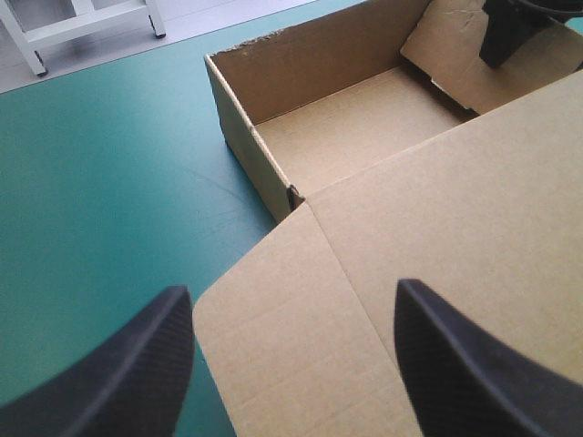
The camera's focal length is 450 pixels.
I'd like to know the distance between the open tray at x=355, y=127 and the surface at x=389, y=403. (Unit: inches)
Around 12in

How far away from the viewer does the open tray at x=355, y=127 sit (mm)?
Around 464mm

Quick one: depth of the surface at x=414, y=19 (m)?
Around 0.48m

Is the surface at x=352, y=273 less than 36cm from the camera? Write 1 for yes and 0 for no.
1

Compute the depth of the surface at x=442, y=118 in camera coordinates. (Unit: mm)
Around 460mm

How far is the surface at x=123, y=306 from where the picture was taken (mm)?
Around 362mm

